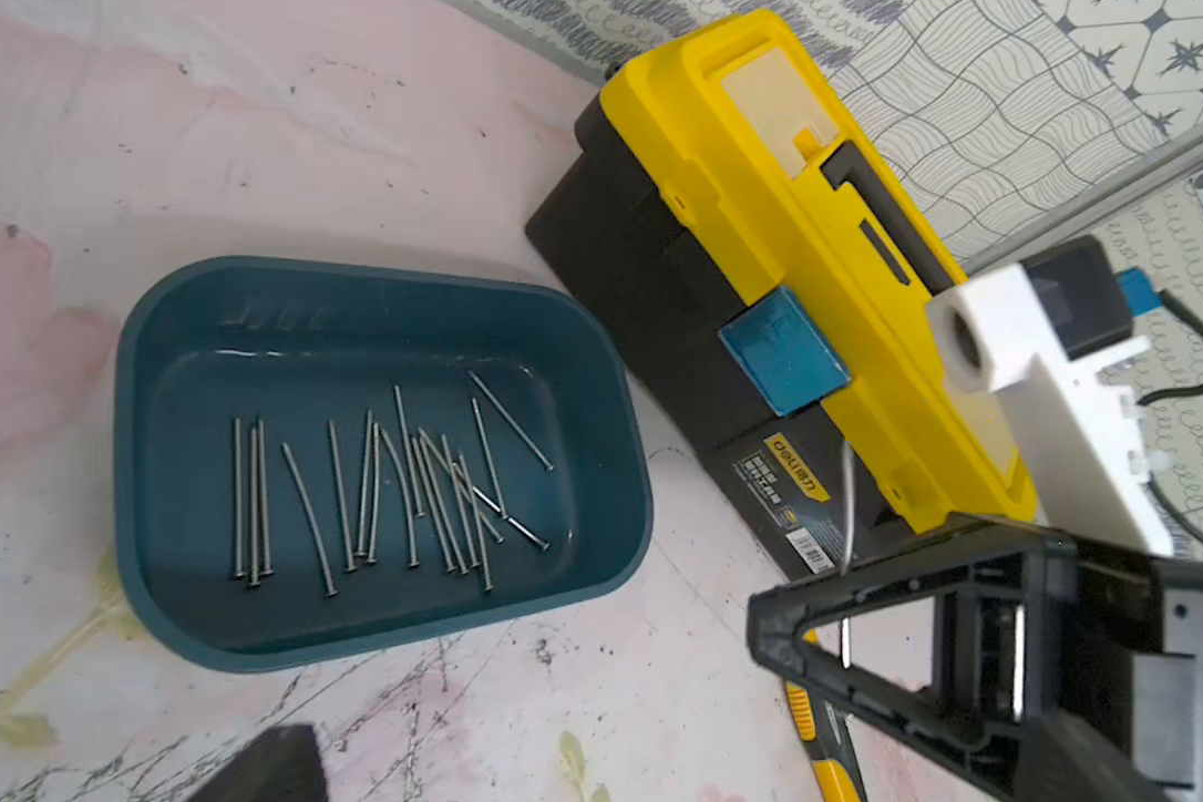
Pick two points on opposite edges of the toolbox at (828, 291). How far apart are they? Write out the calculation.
Real size ≈ 21.5 cm
Edge pixels: (665, 408), (925, 222)
Size in the image = √((925 − 665)² + (408 − 222)²) = 320 px
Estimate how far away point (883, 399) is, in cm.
43.3
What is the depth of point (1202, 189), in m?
0.813
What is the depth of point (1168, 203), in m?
0.840
